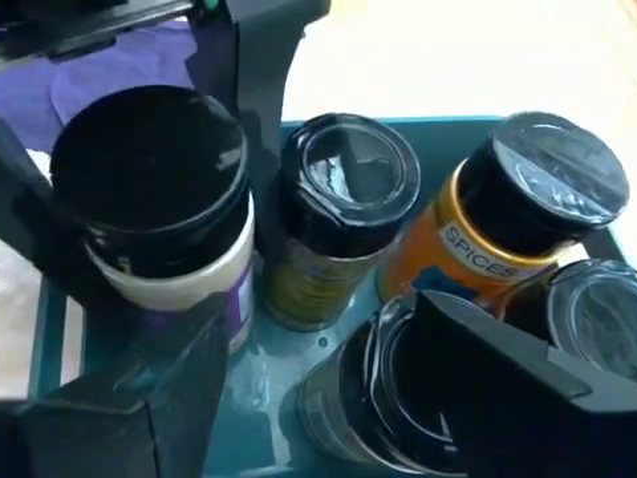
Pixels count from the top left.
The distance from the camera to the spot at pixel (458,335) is 9 cm.
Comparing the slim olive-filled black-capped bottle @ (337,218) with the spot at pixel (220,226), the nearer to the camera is the spot at pixel (220,226).
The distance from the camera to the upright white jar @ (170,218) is 9 cm.
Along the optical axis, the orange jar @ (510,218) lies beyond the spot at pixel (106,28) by 4 cm.
